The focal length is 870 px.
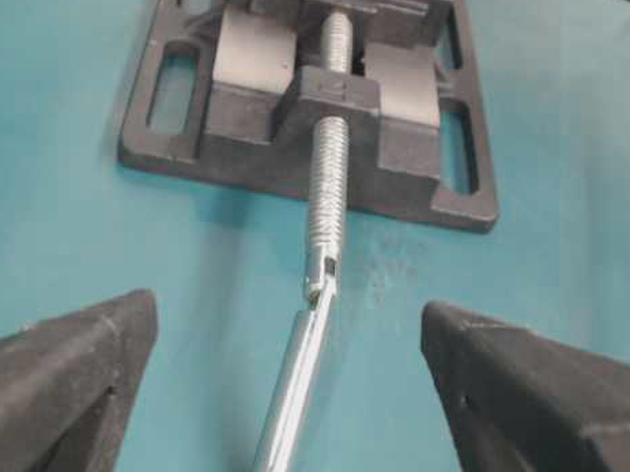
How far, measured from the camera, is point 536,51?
496mm

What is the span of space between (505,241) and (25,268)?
200 millimetres

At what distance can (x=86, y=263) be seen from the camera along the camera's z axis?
31.3cm

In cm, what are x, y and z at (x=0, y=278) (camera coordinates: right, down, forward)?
(-11.0, 1.5, 30.0)

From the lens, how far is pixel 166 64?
0.408 metres

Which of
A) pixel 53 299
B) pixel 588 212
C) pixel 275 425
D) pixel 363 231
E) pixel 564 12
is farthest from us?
pixel 564 12

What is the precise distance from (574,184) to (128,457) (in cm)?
25.5

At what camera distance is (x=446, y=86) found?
0.430 m

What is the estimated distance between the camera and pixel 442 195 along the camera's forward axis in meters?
0.373

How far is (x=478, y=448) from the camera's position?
138 mm

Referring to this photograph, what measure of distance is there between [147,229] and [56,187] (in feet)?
0.133

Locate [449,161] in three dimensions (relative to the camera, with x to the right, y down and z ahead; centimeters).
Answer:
(6.3, -3.5, 41.1)

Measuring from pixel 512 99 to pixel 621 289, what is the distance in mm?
127

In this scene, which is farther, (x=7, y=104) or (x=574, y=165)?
(x=574, y=165)

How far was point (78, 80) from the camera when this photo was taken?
38.2 centimetres

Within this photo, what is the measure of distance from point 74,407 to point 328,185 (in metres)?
0.199

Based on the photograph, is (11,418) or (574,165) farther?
(574,165)

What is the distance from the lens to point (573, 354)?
0.125 metres

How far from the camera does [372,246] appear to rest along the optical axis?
1.165 feet

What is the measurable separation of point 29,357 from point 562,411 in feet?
0.224

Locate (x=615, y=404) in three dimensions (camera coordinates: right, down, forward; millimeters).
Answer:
(35, 20, 102)

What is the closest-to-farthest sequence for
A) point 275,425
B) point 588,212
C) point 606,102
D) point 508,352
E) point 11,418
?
point 11,418, point 508,352, point 275,425, point 588,212, point 606,102

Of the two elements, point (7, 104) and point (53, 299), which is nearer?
point (53, 299)
